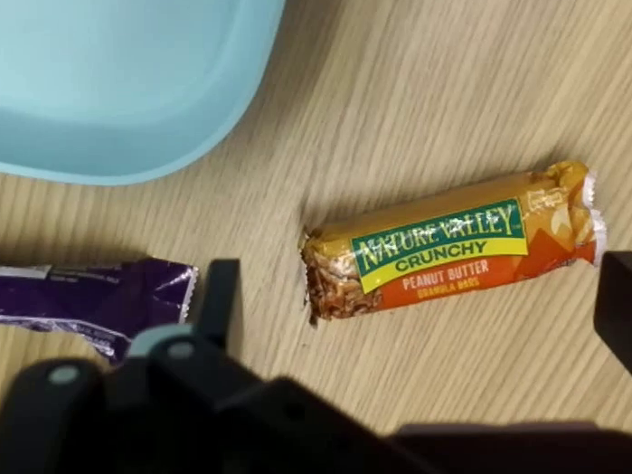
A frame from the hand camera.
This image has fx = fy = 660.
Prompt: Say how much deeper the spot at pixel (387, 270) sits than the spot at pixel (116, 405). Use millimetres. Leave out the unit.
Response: 159

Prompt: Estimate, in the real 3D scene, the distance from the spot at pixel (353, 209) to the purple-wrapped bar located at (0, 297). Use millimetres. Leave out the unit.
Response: 145

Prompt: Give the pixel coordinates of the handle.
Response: Can't see any handle.

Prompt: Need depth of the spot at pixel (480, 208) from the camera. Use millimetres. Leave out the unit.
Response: 257

